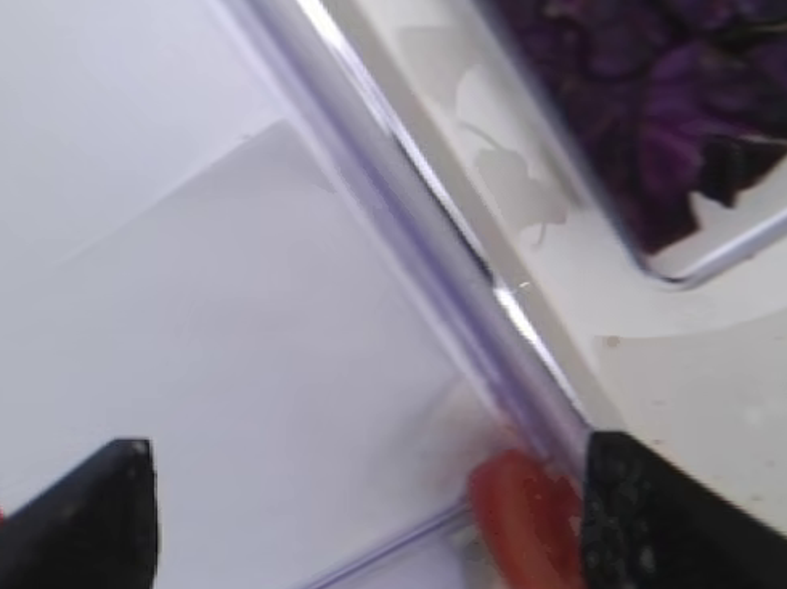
the tomato slice located at (526, 507) alignment move from the tool axis: right: 4.0 centimetres / down: 4.8 centimetres
gripper lateral delta to the purple cabbage located at (689, 73): right: 7.7 centimetres
tool tip to the tomato slice located at (526, 507) along axis: 6.2 centimetres
